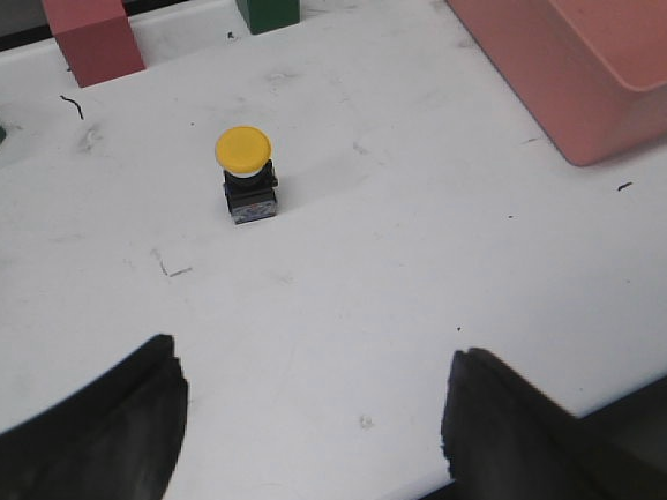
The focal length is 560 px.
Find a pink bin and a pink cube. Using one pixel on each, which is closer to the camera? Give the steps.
Pink bin: pixel (600, 69), depth ≈ 39.4 cm
Pink cube: pixel (90, 29), depth ≈ 45.6 cm
Depths: 39.4 < 45.6
Closer to the camera: pink bin
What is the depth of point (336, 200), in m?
0.45
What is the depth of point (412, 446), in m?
0.37
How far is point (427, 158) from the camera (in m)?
0.47
